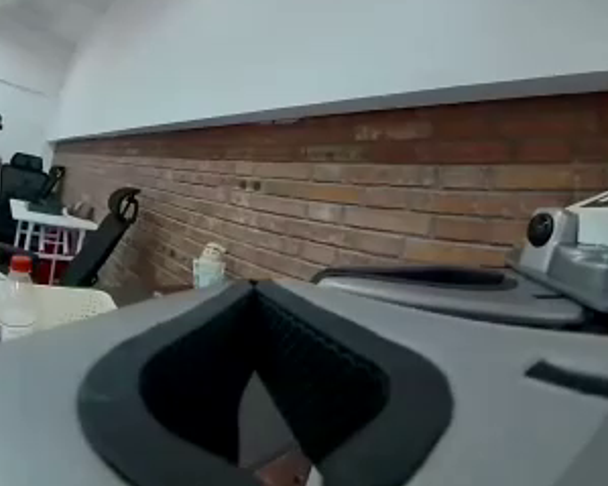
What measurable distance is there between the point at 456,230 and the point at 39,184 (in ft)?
12.12

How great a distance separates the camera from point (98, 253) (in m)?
1.18

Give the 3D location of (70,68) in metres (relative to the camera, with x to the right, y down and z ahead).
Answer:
(-3.503, -2.394, 3.244)

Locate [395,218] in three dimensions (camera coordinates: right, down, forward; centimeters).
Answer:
(23.2, -5.5, 79.9)

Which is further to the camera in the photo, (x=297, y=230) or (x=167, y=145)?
(x=167, y=145)

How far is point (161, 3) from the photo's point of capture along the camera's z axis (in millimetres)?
1443

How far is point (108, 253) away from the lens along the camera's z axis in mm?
1161

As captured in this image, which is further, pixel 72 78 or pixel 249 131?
pixel 72 78

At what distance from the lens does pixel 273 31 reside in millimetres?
855

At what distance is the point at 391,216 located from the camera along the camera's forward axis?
0.81 metres

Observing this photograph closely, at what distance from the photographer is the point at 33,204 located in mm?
1763

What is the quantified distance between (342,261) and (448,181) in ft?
1.13

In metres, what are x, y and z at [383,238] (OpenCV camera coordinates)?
(0.203, -0.006, 0.821)

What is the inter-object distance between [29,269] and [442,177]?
85.3cm

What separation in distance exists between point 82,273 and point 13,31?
190.29 inches

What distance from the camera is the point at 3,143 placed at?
10.266 feet

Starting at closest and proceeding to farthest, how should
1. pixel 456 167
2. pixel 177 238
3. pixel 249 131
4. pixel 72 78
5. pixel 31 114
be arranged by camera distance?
pixel 456 167 → pixel 249 131 → pixel 177 238 → pixel 72 78 → pixel 31 114

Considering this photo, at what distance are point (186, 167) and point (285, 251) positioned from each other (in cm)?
70.1

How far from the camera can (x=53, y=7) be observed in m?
2.37

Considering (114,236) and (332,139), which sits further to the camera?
(114,236)

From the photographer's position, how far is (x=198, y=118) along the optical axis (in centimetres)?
108.0

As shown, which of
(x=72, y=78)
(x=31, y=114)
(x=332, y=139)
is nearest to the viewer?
(x=332, y=139)

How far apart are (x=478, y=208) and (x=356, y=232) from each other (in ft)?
1.02
